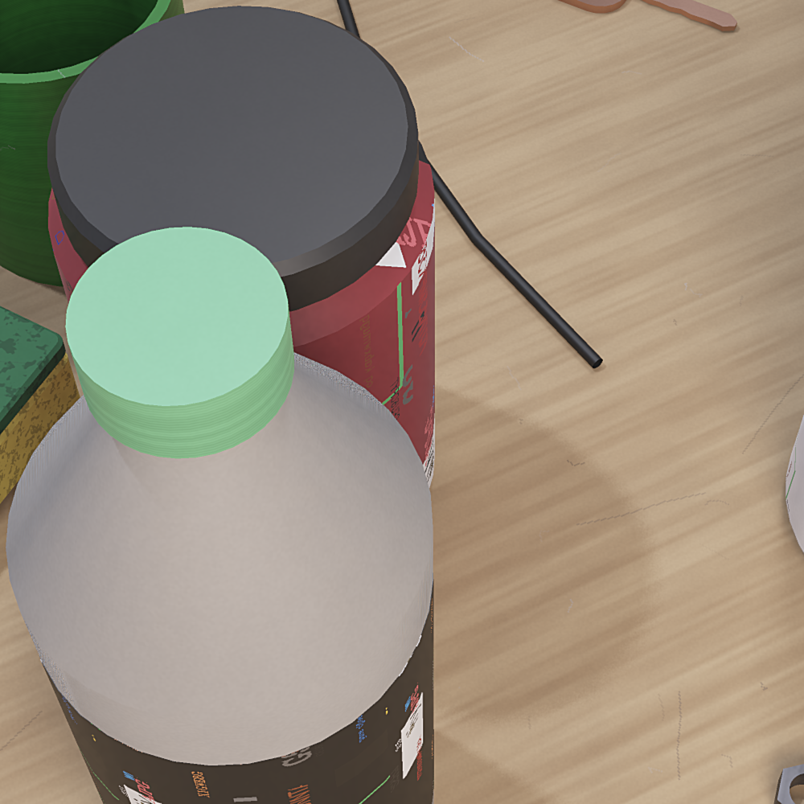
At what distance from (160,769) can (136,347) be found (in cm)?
8.4

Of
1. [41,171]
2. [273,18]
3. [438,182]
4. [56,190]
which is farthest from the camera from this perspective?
[438,182]

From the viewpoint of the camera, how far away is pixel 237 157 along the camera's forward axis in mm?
333

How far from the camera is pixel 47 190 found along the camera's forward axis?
43.9 centimetres

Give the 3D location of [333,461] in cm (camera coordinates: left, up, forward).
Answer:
(1.0, -0.9, 26.0)

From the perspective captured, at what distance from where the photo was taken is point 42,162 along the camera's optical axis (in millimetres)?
430

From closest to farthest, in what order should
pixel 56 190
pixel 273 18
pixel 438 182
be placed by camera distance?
pixel 56 190 < pixel 273 18 < pixel 438 182

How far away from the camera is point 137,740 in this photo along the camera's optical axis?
0.277 metres

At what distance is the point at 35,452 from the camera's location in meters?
0.288

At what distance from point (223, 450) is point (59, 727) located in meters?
0.184

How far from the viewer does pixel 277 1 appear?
0.532 m

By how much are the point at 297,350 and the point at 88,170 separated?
0.052m

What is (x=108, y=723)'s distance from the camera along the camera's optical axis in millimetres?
277

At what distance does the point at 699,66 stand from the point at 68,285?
0.790 feet

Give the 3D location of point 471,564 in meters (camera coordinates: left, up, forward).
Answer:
(-0.017, -0.039, 0.424)

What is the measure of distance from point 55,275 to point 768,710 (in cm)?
21.6

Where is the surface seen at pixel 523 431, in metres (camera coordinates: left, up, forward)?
(-0.031, -0.007, 0.444)

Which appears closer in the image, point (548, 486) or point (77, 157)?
point (77, 157)

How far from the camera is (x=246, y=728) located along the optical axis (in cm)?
26.8

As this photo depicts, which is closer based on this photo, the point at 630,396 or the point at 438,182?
the point at 630,396

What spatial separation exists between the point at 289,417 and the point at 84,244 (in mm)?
93

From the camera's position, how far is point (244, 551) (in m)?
0.252
